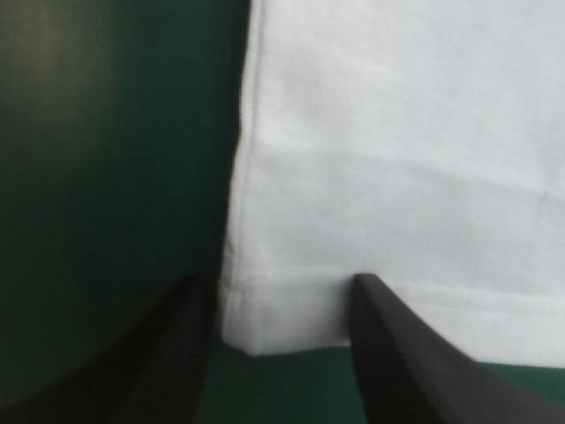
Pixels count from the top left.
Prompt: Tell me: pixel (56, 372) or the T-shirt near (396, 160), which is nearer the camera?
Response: the T-shirt near (396, 160)

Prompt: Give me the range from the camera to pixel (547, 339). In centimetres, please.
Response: approximately 13.4 centimetres

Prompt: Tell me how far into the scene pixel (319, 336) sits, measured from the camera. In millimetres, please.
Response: approximately 123 millimetres

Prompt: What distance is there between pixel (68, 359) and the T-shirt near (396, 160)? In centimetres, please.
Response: approximately 10.5 centimetres

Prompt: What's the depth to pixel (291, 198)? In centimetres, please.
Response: approximately 10.6 centimetres

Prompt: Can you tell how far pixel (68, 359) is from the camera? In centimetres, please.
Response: approximately 12.4 centimetres

